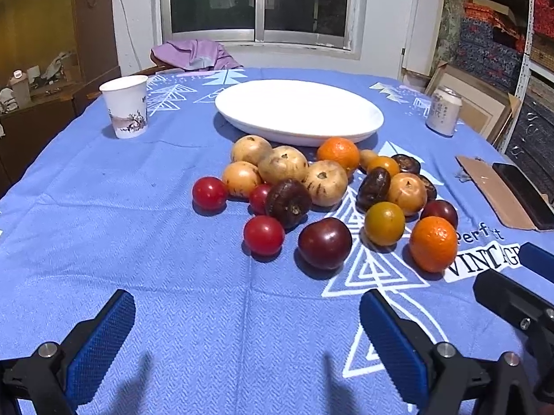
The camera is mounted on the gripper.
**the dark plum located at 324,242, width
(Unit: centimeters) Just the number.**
3.8

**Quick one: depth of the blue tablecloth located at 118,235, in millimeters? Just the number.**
222

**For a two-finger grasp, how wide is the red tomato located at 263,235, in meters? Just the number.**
0.031

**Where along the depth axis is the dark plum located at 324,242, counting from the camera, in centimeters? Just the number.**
18.3

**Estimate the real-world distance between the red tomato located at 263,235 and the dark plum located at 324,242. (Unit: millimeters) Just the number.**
45

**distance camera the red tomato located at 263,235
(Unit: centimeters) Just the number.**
19.9

